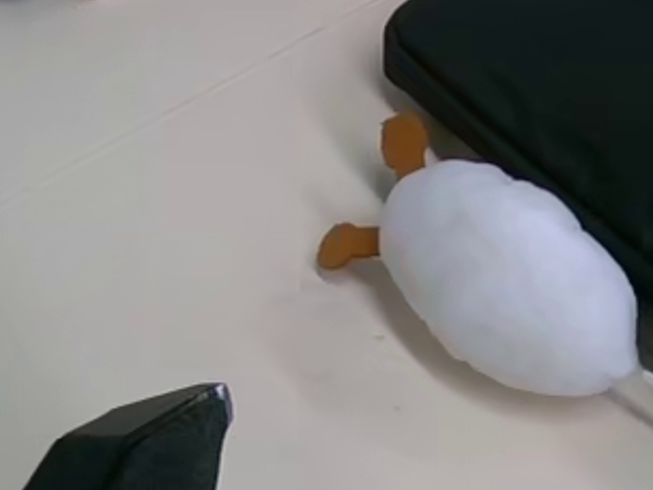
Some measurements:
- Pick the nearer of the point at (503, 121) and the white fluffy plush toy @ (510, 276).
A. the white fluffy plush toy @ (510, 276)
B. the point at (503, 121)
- A
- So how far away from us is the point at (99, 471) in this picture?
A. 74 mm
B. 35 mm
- A
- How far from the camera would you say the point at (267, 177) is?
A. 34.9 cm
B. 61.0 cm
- A
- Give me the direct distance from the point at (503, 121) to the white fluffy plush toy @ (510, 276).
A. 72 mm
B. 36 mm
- A
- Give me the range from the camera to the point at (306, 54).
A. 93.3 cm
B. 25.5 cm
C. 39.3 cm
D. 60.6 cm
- C
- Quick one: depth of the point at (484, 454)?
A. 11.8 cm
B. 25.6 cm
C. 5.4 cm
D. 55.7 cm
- B
